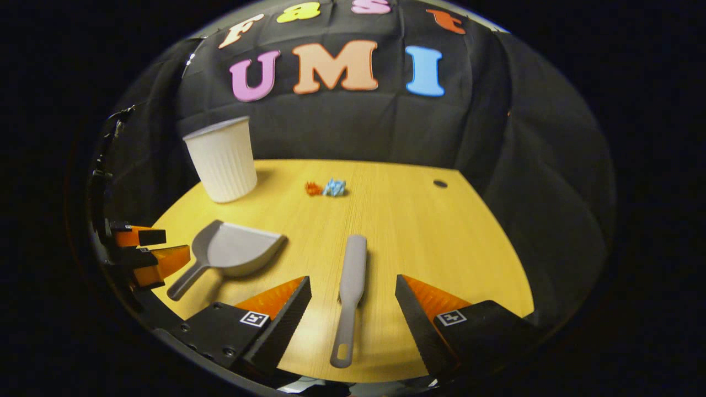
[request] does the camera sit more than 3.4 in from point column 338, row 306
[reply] Yes
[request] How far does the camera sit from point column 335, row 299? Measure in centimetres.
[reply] 22.2 cm
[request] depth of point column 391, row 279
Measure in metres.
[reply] 0.256 m
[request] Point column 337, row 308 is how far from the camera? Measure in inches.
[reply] 8.2 in
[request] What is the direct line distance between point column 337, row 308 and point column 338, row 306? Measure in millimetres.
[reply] 4 mm
